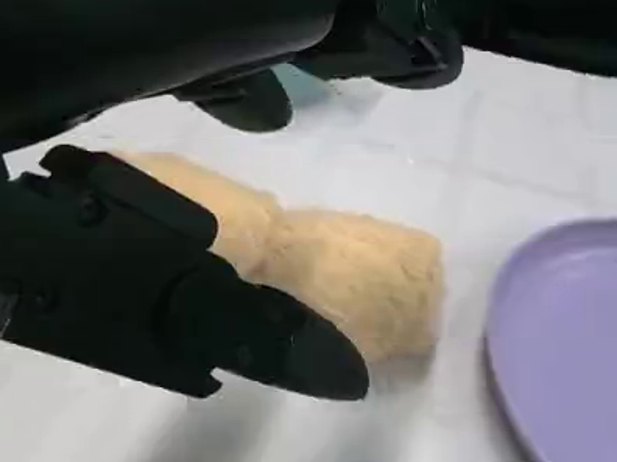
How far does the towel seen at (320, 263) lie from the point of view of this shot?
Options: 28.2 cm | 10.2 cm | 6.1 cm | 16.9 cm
28.2 cm
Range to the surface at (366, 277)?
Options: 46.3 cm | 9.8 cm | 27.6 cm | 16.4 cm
27.6 cm
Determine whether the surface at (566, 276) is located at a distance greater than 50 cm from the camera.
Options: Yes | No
No
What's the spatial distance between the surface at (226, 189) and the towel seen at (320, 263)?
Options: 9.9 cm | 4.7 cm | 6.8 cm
6.8 cm
